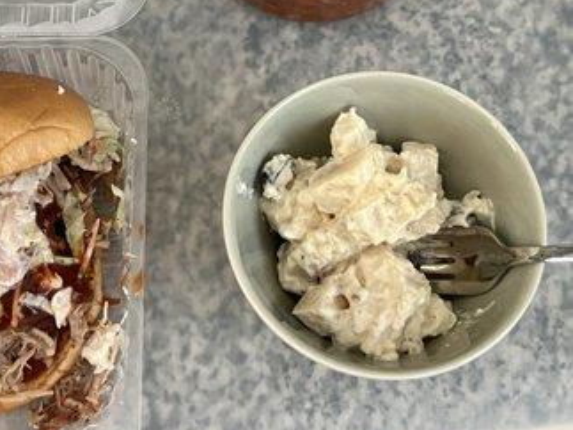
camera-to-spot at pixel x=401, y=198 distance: 52.6 centimetres
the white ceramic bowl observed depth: 55.4 centimetres
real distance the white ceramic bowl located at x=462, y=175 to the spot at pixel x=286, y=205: 6.6 centimetres
